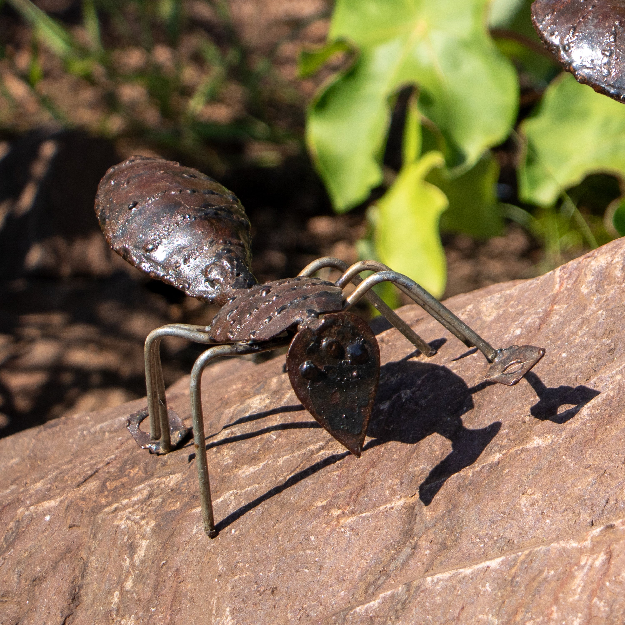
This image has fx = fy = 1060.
Judging by eye, the metal ant sculpture @ (255, 312) is 36.4 cm from the camera.
The ant leg @ (199, 417) is approximately 0.4 cm in width.
In reality, the flattened metal foot @ (147, 440) is 1.9 cm wide.
Measured from the camera, the flattened metal foot @ (147, 440) is 43.5 cm away.
Measured across, the metal ant sculpture @ (255, 312) comes to 10.6 cm.
